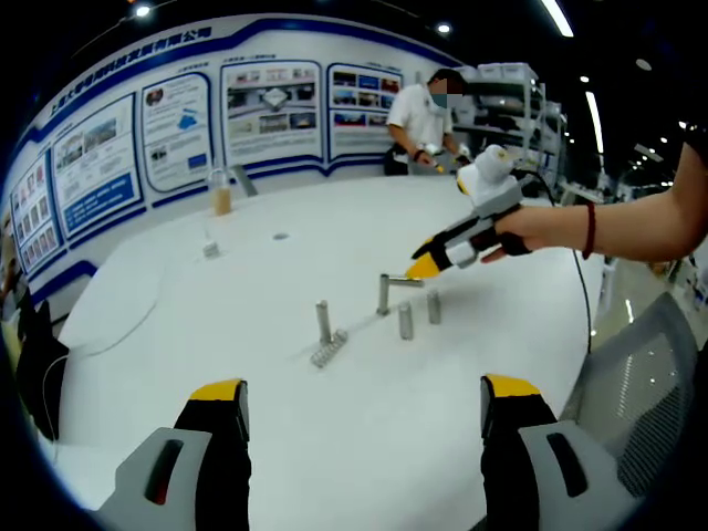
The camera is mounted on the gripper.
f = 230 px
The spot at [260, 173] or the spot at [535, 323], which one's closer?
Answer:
The spot at [535, 323]
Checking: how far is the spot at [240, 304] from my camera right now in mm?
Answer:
322 mm
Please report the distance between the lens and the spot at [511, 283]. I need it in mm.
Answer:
358 mm
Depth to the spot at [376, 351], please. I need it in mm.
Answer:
253 mm
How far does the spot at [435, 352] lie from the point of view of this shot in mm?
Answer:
247 mm
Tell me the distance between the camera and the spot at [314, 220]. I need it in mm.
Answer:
631 mm
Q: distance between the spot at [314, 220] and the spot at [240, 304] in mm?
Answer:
368 mm
